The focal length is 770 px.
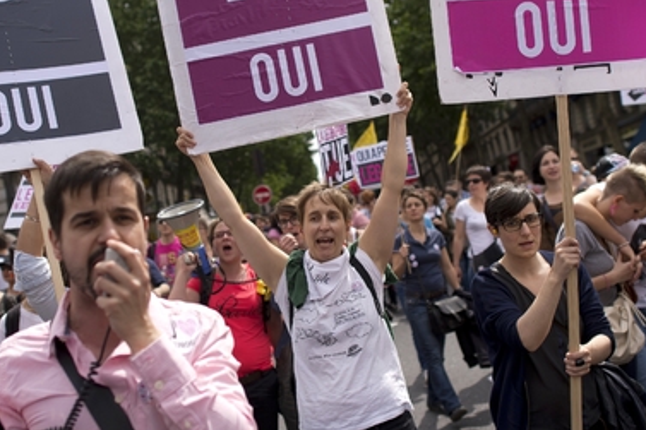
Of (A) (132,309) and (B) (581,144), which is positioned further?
(B) (581,144)

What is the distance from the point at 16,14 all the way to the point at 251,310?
2.51 metres

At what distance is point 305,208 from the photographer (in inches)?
144

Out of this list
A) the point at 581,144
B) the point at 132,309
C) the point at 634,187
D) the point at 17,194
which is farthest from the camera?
the point at 581,144

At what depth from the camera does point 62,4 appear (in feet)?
10.2

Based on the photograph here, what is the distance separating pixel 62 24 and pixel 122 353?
68.8 inches

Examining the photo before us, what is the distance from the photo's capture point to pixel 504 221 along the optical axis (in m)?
3.47

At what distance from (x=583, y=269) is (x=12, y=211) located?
18.1ft

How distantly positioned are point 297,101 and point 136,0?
3545cm

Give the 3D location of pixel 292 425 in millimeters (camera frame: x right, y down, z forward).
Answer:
(-207, 1395, 5235)

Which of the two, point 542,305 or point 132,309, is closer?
point 132,309

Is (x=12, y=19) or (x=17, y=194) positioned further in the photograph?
(x=17, y=194)

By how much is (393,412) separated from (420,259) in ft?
15.4

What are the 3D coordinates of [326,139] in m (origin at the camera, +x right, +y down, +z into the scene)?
(0.05, -1.11, 11.25)

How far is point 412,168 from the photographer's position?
17.0 m

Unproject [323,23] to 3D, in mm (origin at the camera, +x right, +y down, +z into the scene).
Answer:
(0, -823, 3259)

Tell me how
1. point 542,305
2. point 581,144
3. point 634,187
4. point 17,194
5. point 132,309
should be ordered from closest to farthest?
point 132,309
point 542,305
point 634,187
point 17,194
point 581,144

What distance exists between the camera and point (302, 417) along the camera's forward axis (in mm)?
3505

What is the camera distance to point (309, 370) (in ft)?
11.5

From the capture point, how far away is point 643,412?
3.27m

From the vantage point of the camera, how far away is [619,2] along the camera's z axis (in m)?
3.13

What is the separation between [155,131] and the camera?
1346 inches

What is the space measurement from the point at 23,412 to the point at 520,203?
2303 millimetres
